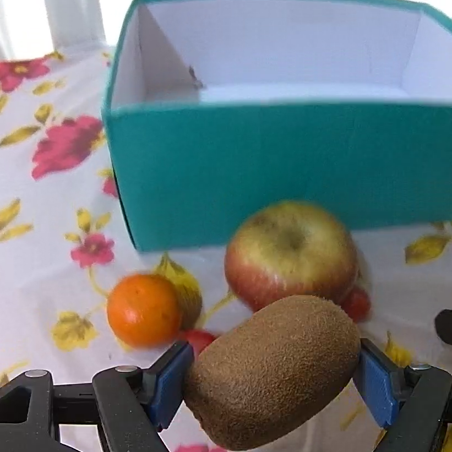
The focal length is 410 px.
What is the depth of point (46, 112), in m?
0.352
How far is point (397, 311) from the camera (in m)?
0.246
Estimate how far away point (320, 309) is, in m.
0.132
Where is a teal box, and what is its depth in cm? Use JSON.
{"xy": [365, 107], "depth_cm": 19.6}
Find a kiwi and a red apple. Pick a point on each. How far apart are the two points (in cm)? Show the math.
Kiwi: pixel (267, 375), depth ~ 11.5 cm
Red apple: pixel (292, 249), depth ~ 20.2 cm
Offset in the image plane ~ 3.8 cm
Depth offset = 20.2 - 11.5 = 8.7 cm
Total distance = sqrt(offset in the image plane**2 + depth offset**2) = sqrt(3.8**2 + 8.7**2) = 9.5 cm
